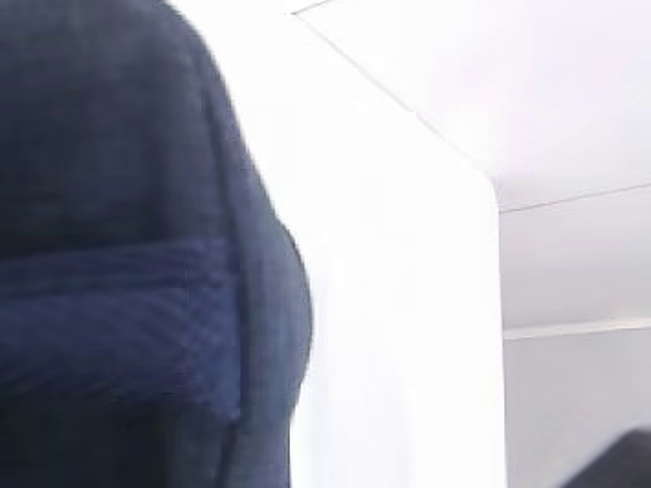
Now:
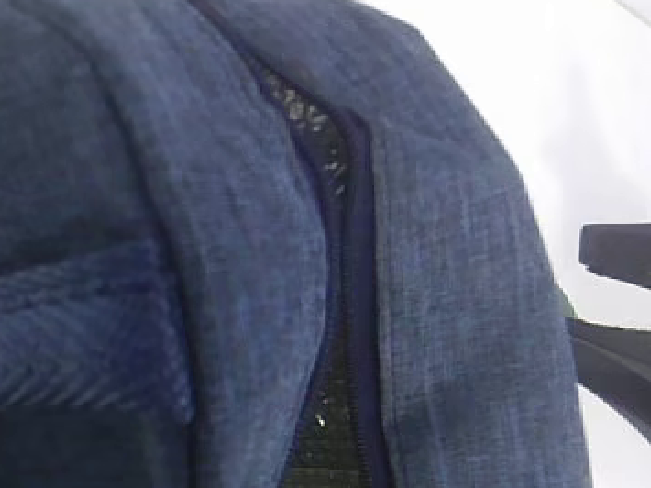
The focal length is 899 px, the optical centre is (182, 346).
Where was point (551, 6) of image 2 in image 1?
[287, 47]
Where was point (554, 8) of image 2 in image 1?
[291, 50]
